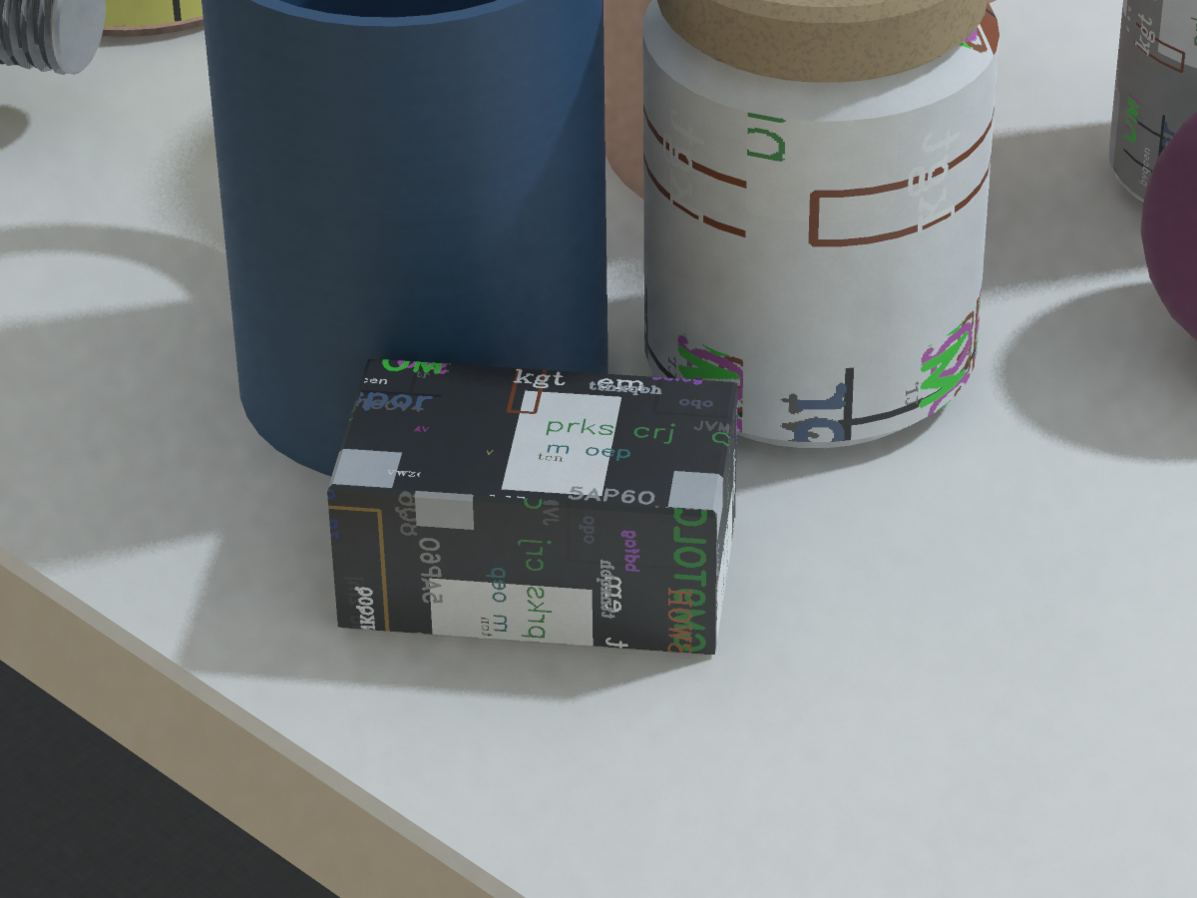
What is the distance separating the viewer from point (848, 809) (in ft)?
1.787

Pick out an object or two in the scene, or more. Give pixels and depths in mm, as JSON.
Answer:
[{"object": "box", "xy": [536, 506], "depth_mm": 560}]

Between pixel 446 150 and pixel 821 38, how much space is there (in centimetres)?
6.8

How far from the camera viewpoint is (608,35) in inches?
26.90

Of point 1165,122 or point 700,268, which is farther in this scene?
point 1165,122

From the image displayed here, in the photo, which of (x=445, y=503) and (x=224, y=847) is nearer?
(x=445, y=503)

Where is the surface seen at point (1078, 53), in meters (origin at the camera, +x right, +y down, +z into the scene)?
(0.108, -0.089, 0.737)

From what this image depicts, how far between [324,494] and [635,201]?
0.115 meters

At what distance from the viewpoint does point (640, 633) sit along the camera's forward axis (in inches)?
22.60

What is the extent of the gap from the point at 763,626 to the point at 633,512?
39mm

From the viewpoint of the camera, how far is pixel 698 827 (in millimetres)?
542

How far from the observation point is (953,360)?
61.9 cm

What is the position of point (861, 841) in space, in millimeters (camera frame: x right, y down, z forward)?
(43, 64, 539)

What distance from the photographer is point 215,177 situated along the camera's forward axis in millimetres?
701

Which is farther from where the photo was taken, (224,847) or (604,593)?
(224,847)

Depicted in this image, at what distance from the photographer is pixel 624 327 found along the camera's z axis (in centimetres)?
65.5

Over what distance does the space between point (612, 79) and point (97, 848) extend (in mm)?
942

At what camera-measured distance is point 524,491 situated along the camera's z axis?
56.1 cm
